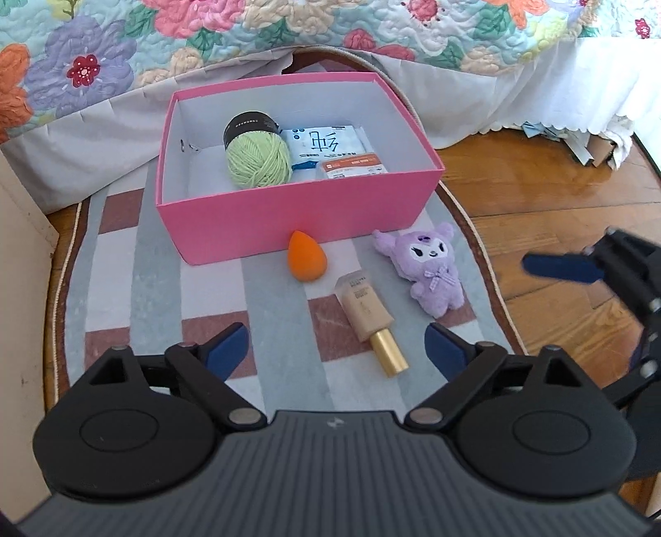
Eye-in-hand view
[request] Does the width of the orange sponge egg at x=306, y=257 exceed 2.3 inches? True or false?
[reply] False.
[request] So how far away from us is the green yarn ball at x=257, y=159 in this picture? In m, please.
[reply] About 0.329 metres.
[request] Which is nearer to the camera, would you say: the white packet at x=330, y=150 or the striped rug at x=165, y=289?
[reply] The striped rug.
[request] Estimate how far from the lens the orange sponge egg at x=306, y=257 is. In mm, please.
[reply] About 304 millimetres.
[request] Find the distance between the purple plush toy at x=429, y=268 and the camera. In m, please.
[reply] About 0.316 metres.
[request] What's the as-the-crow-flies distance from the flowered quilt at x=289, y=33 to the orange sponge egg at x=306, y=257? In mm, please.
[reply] About 302 millimetres.
